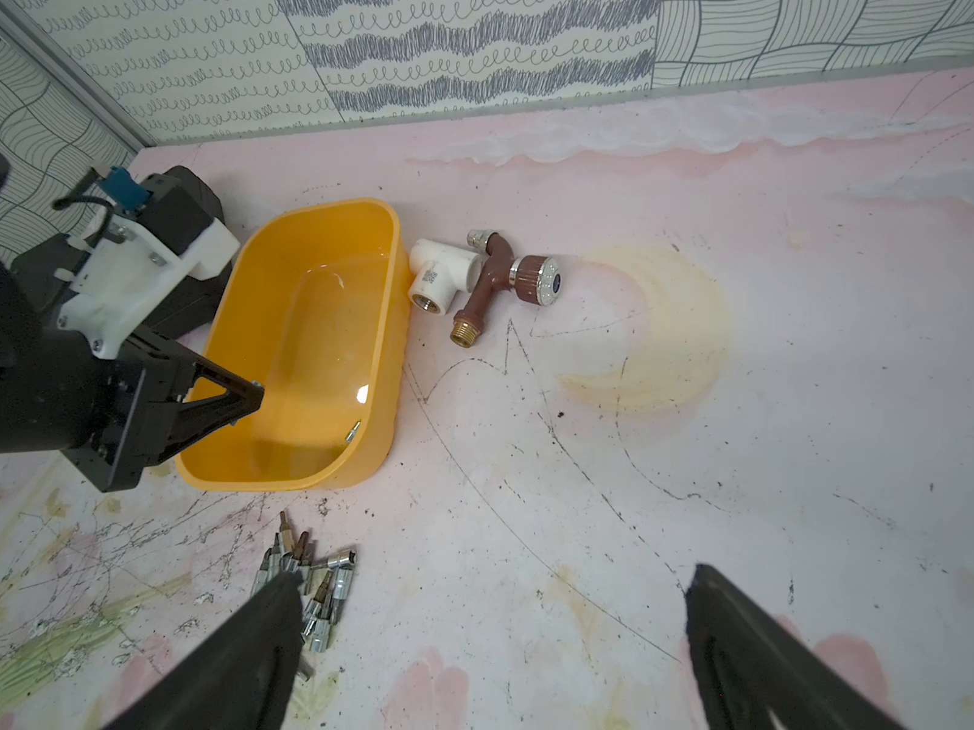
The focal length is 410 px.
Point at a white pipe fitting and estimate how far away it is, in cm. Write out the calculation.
Pixel: (448, 267)
Opposite edges: (414, 272), (474, 287)
Span in pixels = √((474 − 414)² + (287 − 272)²) = 62 px
Actual span ≈ 5.4 cm
Depth = focal length × actual span / span in pixels = 410 × 5.4 / 62 = 35.7 cm
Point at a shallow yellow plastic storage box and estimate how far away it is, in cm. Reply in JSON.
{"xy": [310, 328], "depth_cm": 40.9}
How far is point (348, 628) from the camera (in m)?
0.287
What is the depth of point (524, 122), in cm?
47.2
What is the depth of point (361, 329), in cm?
39.4
